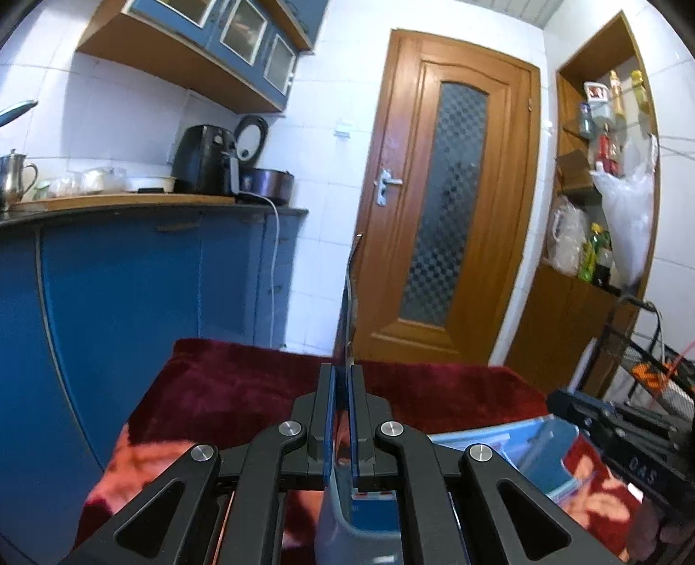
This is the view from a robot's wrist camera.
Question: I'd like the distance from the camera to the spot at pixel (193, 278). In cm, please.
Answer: Roughly 69.1 cm.

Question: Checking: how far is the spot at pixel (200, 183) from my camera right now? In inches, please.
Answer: 33.8 in or so.

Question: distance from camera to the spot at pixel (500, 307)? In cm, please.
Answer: Looks like 131.7 cm.

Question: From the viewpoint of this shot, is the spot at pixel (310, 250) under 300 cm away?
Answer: Yes.

